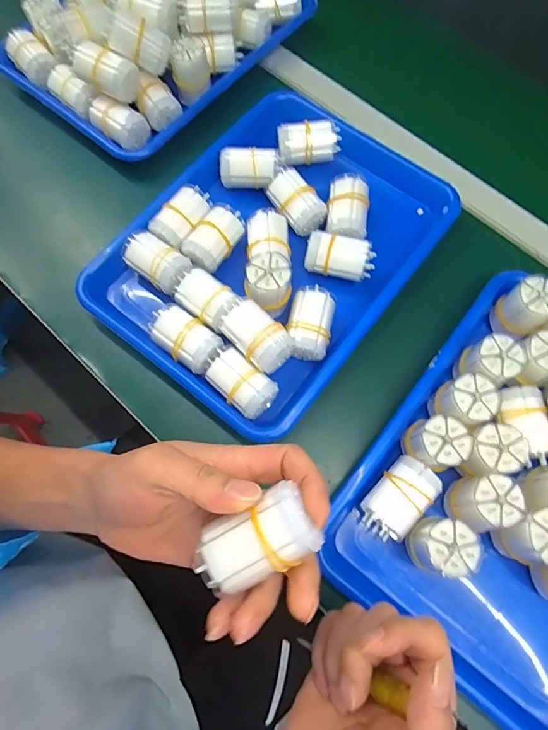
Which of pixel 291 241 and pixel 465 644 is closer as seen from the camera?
pixel 465 644

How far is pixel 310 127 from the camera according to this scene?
0.442 m

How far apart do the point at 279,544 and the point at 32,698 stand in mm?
206

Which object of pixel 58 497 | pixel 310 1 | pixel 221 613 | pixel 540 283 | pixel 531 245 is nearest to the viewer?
pixel 221 613

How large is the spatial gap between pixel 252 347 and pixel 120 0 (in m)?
0.411

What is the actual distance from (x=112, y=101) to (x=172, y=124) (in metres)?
0.065

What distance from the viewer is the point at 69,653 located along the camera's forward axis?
33.6 cm

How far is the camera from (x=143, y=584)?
438 millimetres

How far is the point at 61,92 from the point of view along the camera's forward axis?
47.2 centimetres

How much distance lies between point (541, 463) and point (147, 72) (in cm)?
54.2

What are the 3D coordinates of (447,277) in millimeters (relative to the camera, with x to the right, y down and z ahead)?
(187, -95, 463)

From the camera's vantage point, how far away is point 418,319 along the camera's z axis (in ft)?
1.439

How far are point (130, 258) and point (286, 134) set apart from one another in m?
0.210

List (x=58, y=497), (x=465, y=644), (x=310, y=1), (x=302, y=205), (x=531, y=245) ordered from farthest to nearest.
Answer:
(x=310, y=1)
(x=531, y=245)
(x=302, y=205)
(x=465, y=644)
(x=58, y=497)

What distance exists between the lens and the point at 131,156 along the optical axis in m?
0.459

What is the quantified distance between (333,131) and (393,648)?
1.474 ft

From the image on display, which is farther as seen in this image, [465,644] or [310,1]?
[310,1]

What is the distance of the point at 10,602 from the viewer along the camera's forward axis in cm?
30.3

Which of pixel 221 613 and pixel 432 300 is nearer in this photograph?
pixel 221 613

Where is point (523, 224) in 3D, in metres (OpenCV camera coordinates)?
(0.275, -0.155, 0.471)

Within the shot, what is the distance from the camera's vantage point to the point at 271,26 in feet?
1.684

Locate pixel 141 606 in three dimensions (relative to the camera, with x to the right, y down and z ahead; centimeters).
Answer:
(-13.3, 24.4, 43.1)

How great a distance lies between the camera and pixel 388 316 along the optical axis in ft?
1.405
